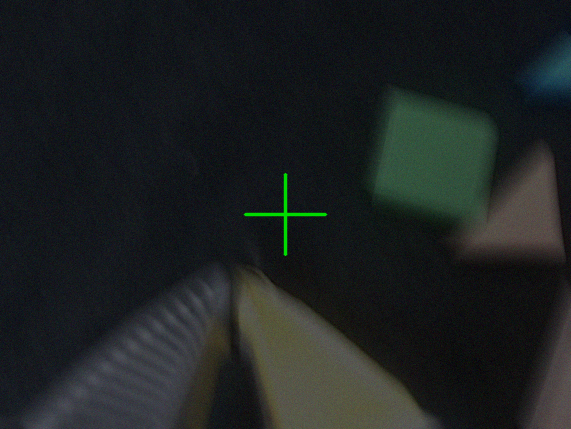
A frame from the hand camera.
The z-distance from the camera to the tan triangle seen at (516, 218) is 15.9 centimeters.
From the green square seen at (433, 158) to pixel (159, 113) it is 9.0 centimeters.
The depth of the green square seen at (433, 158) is 15.8 centimeters.
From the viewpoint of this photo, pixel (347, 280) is 15.6 centimeters away.
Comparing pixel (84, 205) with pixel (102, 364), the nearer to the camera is pixel (102, 364).
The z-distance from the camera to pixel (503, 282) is 16.0 centimeters.
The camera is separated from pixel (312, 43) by 17.3 centimeters.
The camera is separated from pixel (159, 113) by 16.2 centimeters.
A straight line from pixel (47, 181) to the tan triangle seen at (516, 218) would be 14.8 centimeters long.
